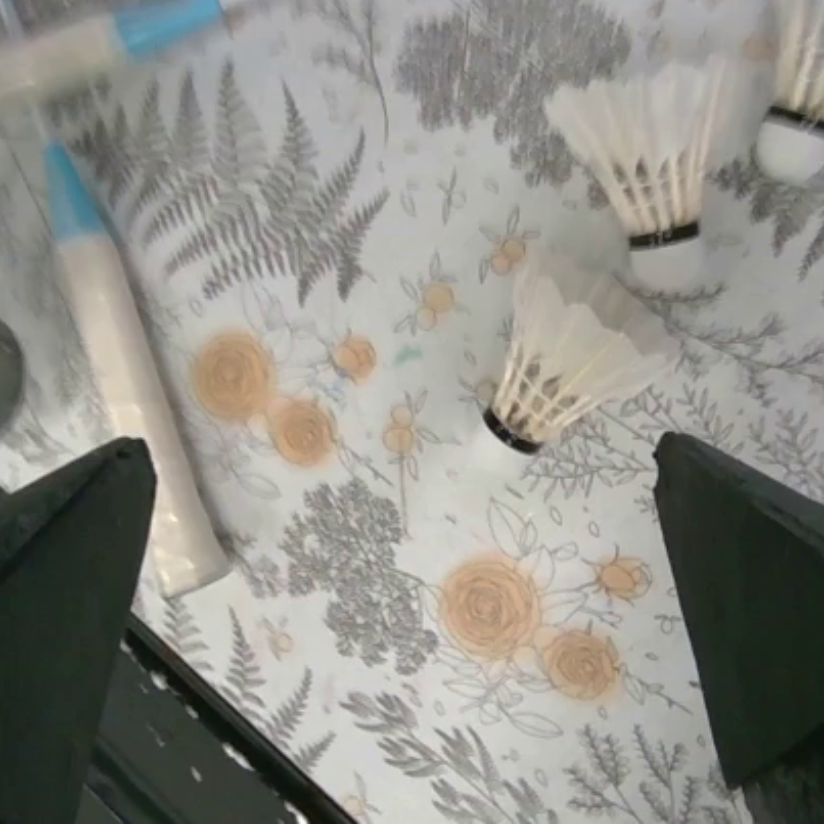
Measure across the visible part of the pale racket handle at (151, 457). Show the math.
Physical span ≈ 15.9 cm
Edge pixels: (72, 236), (197, 586)
Apparent span = √((197 - 72)² + (586 - 236)²) = 372 px
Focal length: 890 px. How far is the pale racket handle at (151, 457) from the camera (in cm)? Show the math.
Depth = focal length · physical span / apparent span = 890 · 15.9 / 372 = 38.0 cm
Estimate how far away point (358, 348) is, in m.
0.374
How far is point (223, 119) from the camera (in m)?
0.393
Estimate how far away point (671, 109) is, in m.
0.297
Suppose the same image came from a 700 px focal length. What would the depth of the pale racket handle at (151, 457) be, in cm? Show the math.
Depth = focal length · physical span / apparent span = 700 · 15.9 / 372 = 29.9 cm
